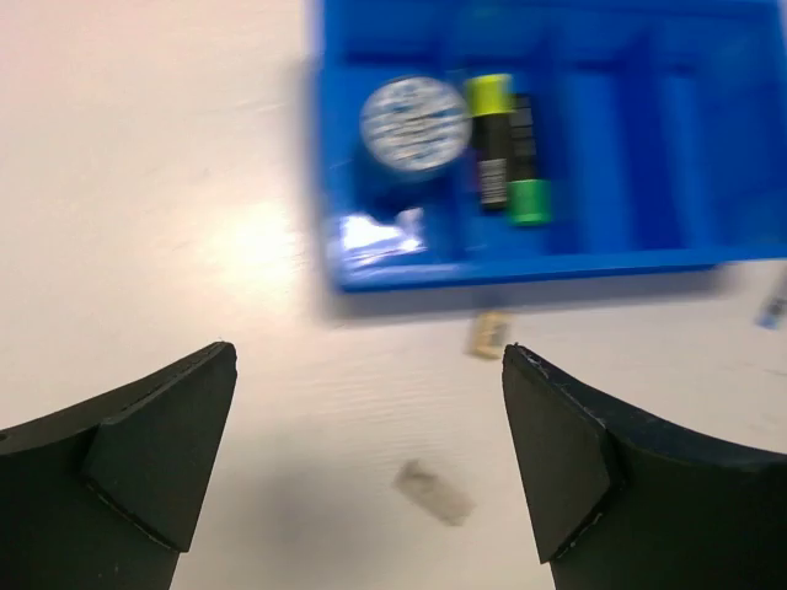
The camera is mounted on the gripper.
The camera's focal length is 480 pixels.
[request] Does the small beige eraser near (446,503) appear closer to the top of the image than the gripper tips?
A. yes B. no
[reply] B
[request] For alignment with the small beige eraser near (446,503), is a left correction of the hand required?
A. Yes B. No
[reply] B
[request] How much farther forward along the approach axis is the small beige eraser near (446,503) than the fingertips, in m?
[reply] 0.024 metres
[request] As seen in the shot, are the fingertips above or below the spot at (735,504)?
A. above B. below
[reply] A
